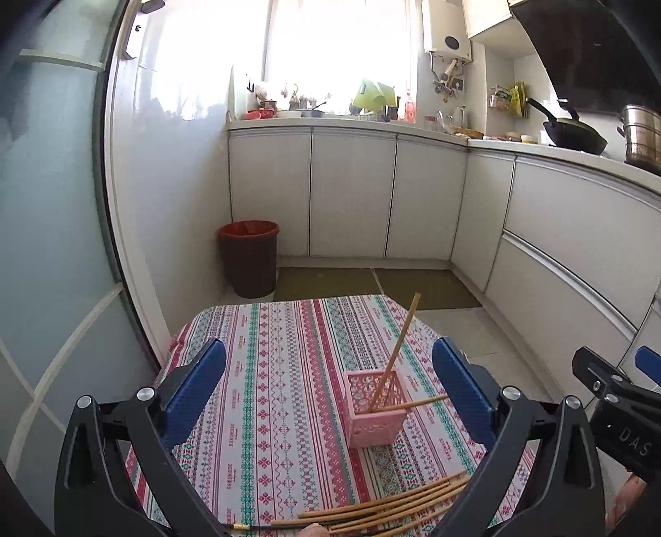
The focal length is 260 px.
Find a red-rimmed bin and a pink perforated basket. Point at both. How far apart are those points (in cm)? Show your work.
Red-rimmed bin: at (248, 243), depth ≈ 98.1 cm
Pink perforated basket: at (375, 427), depth ≈ 27.4 cm
Difference across the image ≈ 49.0 cm
Depth difference = 98.1 − 27.4 = 70.7 cm
Total distance = √(difference across the image² + depth difference²) = √(49.0² + 70.7²) = 86.0 cm
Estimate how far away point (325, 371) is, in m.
0.444
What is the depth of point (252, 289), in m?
1.103
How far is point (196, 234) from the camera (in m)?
0.816
